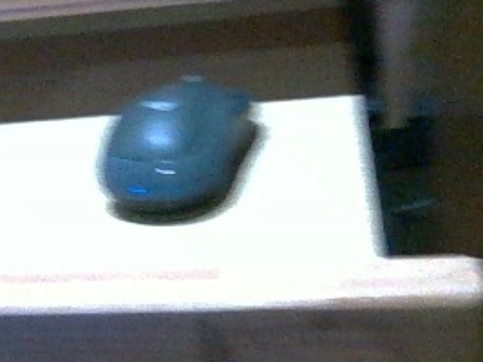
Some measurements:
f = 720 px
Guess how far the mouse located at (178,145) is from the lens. 0.291 m
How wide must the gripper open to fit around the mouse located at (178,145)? 0.066 m
